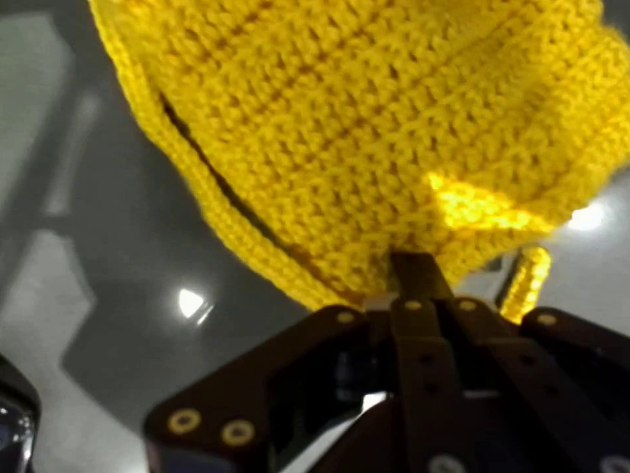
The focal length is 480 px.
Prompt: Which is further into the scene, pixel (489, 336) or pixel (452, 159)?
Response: pixel (452, 159)

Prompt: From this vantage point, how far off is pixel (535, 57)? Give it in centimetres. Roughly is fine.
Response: 16 cm

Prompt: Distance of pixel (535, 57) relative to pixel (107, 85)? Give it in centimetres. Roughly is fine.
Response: 16 cm

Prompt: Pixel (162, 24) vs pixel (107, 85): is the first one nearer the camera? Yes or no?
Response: yes

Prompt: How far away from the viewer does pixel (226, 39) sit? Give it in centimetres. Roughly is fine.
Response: 16 cm

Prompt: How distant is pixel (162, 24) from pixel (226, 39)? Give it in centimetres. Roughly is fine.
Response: 2 cm

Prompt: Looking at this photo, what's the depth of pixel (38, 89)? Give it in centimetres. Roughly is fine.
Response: 18 cm

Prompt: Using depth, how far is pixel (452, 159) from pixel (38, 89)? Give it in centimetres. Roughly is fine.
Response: 15 cm

